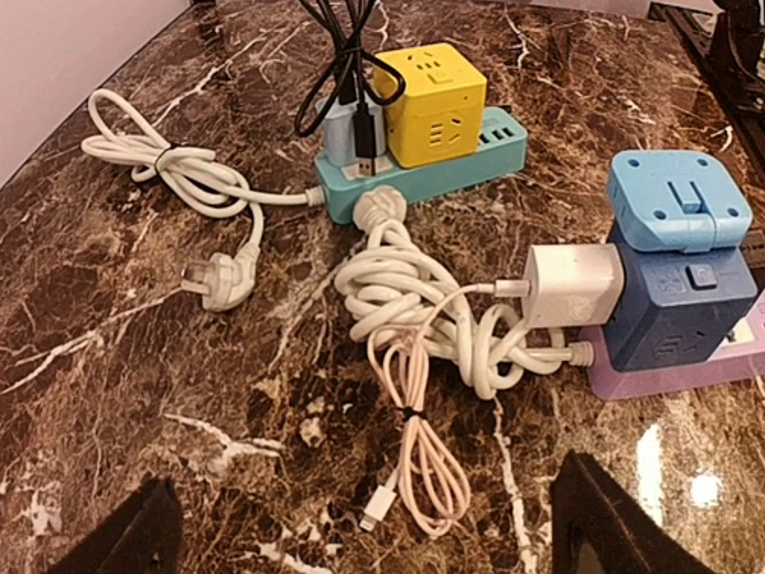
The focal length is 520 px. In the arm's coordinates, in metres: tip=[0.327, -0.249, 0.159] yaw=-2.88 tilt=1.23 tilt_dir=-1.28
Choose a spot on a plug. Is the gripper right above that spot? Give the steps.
Plug: pixel (222, 279)
Where the gripper would land: below the image
Gap right in the image ≈ -0.079 m
Gap up in the image ≈ 0.165 m
Image right, in the arm's axes = (cos(yaw), sin(yaw)) = (cos(-2.88), sin(-2.88)) = (-0.966, -0.259)
Image up, in the arm's axes = (-sin(yaw), cos(yaw)) = (0.259, -0.966)
Move = gap right * image right + gap up * image up = -0.079 * (-0.966, -0.259) + 0.165 * (0.259, -0.966) = (0.119, -0.139) m
Target = tip + move = (0.327, -0.249) + (0.119, -0.139) = (0.446, -0.388) m
Length of the move = sqrt(0.119^2 + (-0.139)^2) = 0.183 m
Lined up (within 0.02 m)? 0.183 >= 0.02, so no
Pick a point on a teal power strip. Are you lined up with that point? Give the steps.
Teal power strip: pixel (501, 154)
Where the gripper would land: below the image
Gap right in the image ≈ 0.108 m
Gap up in the image ≈ 0.275 m
Image right, in the arm's axes = (cos(yaw), sin(yaw)) = (cos(-2.88), sin(-2.88)) = (-0.966, -0.259)
Image up, in the arm's axes = (-sin(yaw), cos(yaw)) = (0.259, -0.966)
Move = gap right * image right + gap up * image up = 0.108 * (-0.966, -0.259) + 0.275 * (0.259, -0.966) = (-0.033, -0.294) m
Target = tip + move = (0.327, -0.249) + (-0.033, -0.294) = (0.294, -0.543) m
Length of the move = sqrt((-0.033)^2 + (-0.294)^2) = 0.296 m
Lined up (within 0.02 m)? 0.296 >= 0.02, so no
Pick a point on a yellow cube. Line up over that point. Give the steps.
Yellow cube: pixel (435, 121)
Where the gripper would land: below the image
Gap right in the image ≈ 0.055 m
Gap up in the image ≈ 0.255 m
Image right, in the arm's axes = (cos(yaw), sin(yaw)) = (cos(-2.88), sin(-2.88)) = (-0.966, -0.259)
Image up, in the arm's axes = (-sin(yaw), cos(yaw)) = (0.259, -0.966)
Move = gap right * image right + gap up * image up = 0.055 * (-0.966, -0.259) + 0.255 * (0.259, -0.966) = (0.013, -0.261) m
Target = tip + move = (0.327, -0.249) + (0.013, -0.261) = (0.340, -0.510) m
Length of the move = sqrt(0.013^2 + (-0.261)^2) = 0.261 m
Lined up already (within 0.02 m)? 0.261 >= 0.02, so no
